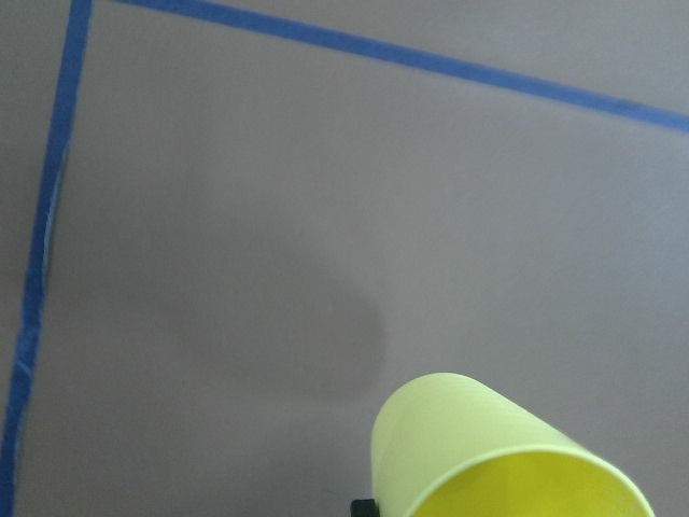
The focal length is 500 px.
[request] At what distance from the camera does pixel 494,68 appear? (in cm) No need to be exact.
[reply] 27 cm.
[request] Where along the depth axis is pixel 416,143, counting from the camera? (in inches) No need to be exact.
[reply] 10 in.
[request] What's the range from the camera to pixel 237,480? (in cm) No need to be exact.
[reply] 24 cm.
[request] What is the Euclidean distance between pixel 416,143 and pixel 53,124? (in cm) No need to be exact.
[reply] 17 cm.
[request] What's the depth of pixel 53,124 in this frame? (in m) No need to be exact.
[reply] 0.23 m.
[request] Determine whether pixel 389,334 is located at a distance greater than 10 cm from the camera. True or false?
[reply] True.
